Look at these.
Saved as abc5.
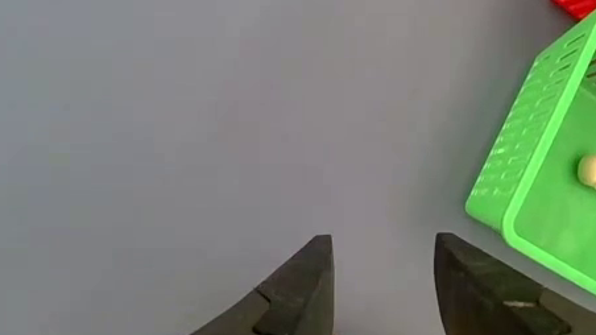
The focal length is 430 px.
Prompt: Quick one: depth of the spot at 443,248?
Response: roughly 94 mm

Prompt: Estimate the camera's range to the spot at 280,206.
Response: roughly 188 mm

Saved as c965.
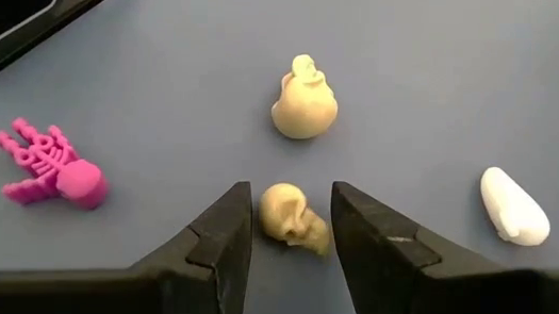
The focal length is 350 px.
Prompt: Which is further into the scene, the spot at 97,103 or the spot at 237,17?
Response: the spot at 237,17

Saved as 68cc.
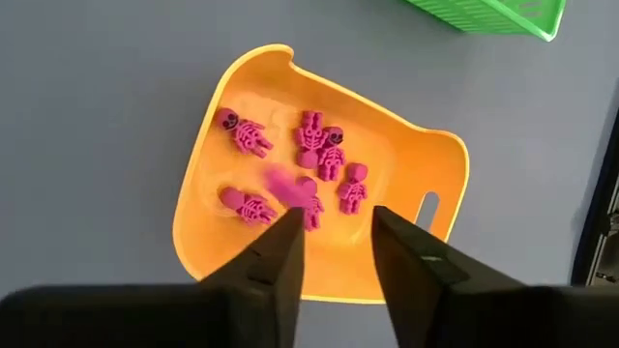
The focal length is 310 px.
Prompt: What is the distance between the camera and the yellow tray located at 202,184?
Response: roughly 171 mm

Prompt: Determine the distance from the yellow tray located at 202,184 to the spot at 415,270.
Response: roughly 129 mm

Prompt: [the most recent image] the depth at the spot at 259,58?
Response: roughly 125 mm

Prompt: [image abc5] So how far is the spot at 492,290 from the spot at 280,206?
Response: roughly 125 mm

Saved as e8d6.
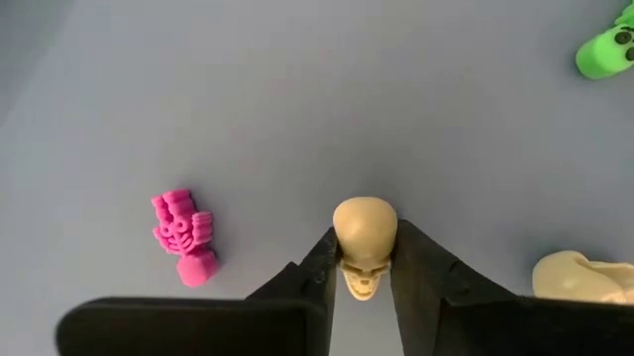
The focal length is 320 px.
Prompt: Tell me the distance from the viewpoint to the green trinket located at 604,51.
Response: roughly 80 mm

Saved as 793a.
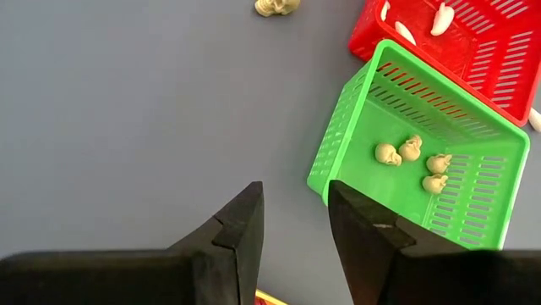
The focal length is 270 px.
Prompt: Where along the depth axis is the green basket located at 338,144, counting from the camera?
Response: roughly 171 mm

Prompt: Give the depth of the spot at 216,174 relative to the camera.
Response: roughly 193 mm

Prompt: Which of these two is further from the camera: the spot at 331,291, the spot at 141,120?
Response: the spot at 331,291

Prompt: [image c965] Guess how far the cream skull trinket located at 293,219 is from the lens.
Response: roughly 103 mm

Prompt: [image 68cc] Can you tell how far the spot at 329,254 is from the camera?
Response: roughly 207 mm

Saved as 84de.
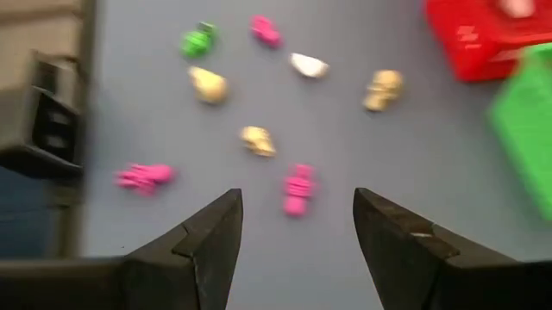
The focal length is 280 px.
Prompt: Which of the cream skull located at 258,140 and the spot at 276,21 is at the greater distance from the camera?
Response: the spot at 276,21

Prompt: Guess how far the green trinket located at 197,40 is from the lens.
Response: roughly 237 mm

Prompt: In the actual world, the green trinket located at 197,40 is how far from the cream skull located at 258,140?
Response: roughly 110 mm

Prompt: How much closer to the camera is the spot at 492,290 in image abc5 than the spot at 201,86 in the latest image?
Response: 140 mm

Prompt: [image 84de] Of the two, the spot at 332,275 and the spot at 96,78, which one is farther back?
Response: the spot at 96,78

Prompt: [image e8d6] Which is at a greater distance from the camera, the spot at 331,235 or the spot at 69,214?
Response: the spot at 69,214

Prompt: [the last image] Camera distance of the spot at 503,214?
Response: roughly 185 mm

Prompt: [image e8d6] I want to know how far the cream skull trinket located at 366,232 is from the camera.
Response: roughly 91 mm

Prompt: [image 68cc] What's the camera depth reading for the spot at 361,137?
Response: roughly 210 mm

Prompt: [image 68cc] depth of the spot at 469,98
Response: roughly 260 mm

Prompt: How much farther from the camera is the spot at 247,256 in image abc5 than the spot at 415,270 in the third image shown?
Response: 114 mm

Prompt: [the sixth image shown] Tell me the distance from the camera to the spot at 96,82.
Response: roughly 237 mm

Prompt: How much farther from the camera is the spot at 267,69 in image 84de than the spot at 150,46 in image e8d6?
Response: 128 mm

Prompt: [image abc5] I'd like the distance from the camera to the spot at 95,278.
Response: roughly 178 mm

